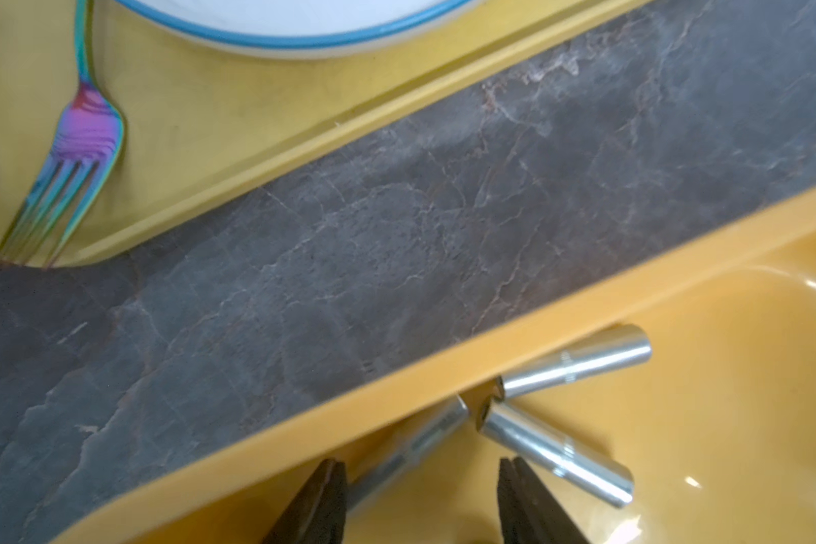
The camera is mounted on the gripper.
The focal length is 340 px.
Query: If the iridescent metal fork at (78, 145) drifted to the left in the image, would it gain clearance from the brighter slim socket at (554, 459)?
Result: yes
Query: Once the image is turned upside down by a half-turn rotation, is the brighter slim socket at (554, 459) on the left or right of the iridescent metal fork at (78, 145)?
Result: left
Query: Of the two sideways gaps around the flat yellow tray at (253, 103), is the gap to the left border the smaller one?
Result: yes
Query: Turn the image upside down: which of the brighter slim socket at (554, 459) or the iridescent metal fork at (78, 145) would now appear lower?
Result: the iridescent metal fork
